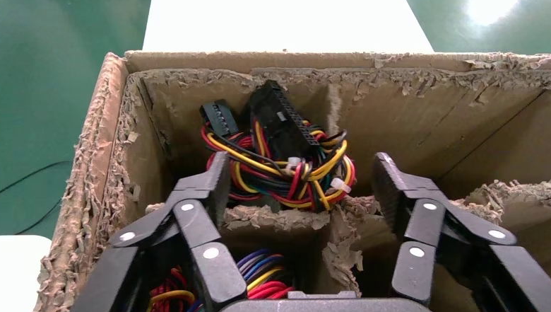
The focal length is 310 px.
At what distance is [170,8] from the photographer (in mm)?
593

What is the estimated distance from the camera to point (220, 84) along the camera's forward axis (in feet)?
0.595

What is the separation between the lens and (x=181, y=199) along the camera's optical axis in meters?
0.112

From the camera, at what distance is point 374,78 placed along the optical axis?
0.634 ft

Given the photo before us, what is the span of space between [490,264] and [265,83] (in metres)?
0.139

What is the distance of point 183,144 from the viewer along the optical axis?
0.221 m

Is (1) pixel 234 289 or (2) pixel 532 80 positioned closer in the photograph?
(1) pixel 234 289

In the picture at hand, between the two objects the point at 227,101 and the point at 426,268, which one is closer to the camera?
the point at 426,268

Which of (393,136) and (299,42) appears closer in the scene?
(393,136)

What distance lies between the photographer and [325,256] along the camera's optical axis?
0.473 ft

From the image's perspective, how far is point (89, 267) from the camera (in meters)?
0.113

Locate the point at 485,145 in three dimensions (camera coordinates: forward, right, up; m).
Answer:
(0.269, 0.187, 0.009)

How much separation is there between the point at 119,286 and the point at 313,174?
0.321 ft

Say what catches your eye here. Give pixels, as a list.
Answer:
- power supply [282, 161]

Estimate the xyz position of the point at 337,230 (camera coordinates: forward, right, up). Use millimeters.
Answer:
(145, 29, -35)

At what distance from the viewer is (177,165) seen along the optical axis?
23.7 centimetres

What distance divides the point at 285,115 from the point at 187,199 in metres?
0.077

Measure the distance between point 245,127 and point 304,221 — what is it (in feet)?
0.266
